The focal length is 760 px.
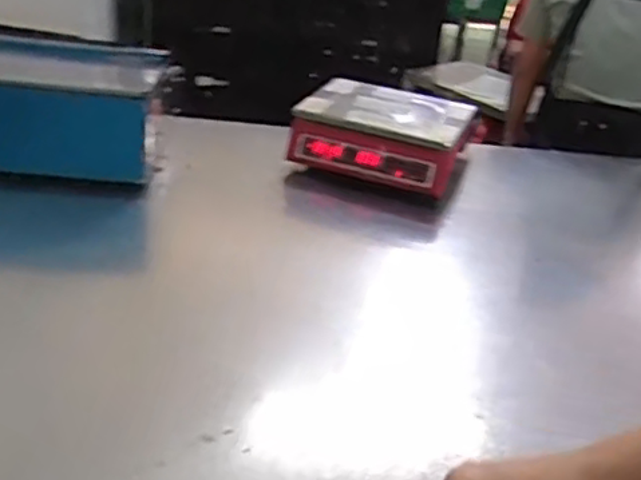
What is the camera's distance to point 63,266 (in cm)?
126.9

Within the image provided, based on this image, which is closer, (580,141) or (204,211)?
(204,211)

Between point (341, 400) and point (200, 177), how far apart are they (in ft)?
1.53

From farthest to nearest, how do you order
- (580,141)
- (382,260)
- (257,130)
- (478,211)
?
(580,141)
(257,130)
(478,211)
(382,260)

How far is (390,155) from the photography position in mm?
1362

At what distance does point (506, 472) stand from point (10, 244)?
3.392ft

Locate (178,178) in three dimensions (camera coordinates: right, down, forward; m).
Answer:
(-0.251, -0.109, 1.348)

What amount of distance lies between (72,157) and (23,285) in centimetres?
22.4

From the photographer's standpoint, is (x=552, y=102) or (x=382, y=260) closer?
(x=382, y=260)

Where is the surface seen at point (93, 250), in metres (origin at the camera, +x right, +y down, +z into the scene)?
(-0.376, 0.017, 1.269)

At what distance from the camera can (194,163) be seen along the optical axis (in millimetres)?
1383

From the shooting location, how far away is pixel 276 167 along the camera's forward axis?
1426 mm

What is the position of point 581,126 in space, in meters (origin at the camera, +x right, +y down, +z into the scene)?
(0.645, -0.281, 1.845)

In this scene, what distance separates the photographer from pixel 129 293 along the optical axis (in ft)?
4.18

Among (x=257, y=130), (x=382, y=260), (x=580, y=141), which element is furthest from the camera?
(x=580, y=141)

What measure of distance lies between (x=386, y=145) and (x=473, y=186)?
0.20 metres

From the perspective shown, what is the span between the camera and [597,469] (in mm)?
441

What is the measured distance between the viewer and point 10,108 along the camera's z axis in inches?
47.81

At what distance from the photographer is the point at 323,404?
1237 millimetres

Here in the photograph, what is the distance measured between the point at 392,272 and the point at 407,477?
1.151 ft

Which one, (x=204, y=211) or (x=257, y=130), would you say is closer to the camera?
(x=204, y=211)

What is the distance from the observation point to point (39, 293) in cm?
125.2

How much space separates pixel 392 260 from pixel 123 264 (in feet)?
1.48
